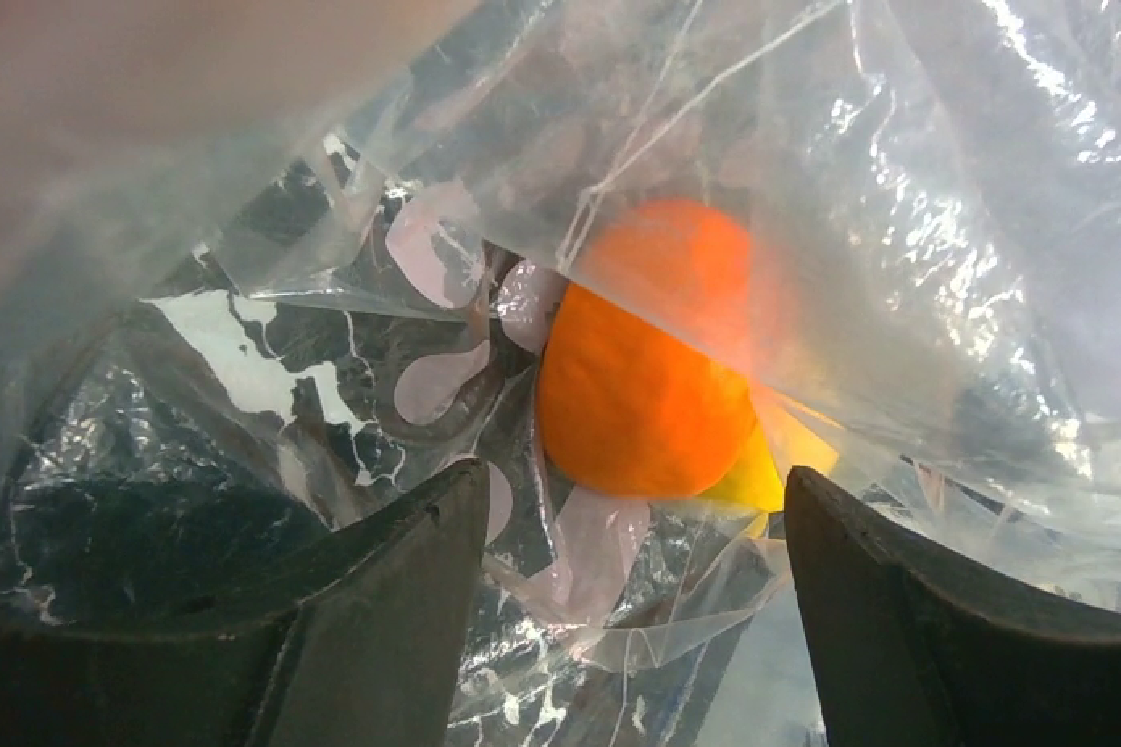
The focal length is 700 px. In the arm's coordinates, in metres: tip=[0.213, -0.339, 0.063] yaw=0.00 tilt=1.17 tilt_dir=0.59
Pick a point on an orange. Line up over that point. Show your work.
Orange: pixel (644, 410)
Going straight down, the gripper lands at: (453, 435)
Error right in the image ≈ 0.023 m
Error up in the image ≈ 0.006 m
Image right, in the arm's axes = (cos(yaw), sin(yaw)) = (cos(0.00), sin(0.00)) = (1.000, 0.000)
Image up, in the arm's axes = (-sin(yaw), cos(yaw)) = (0.000, 1.000)
Move = error right · image right + error up · image up = 0.023 · (1.000, 0.000) + 0.006 · (0.000, 1.000) = (0.023, 0.006) m
Goal = tip + move = (0.213, -0.339) + (0.023, 0.006) = (0.236, -0.333) m
Distance to move = √(0.023² + 0.006²) = 0.024 m
Already lined up (within 0.02 m)? 0.024 ≥ 0.02, so no
